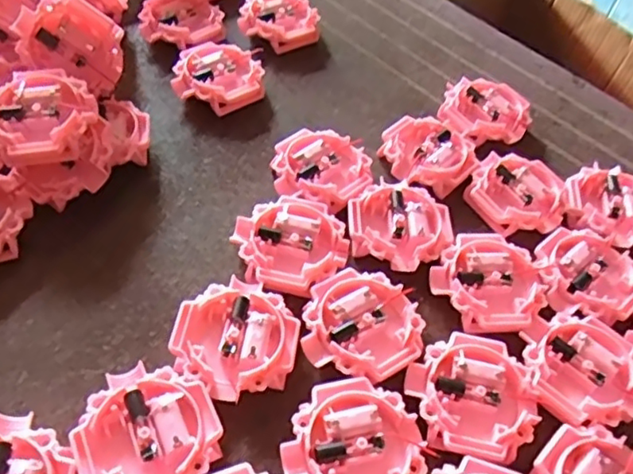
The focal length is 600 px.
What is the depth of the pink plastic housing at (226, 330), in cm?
26.3
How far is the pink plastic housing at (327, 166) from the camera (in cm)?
33.0
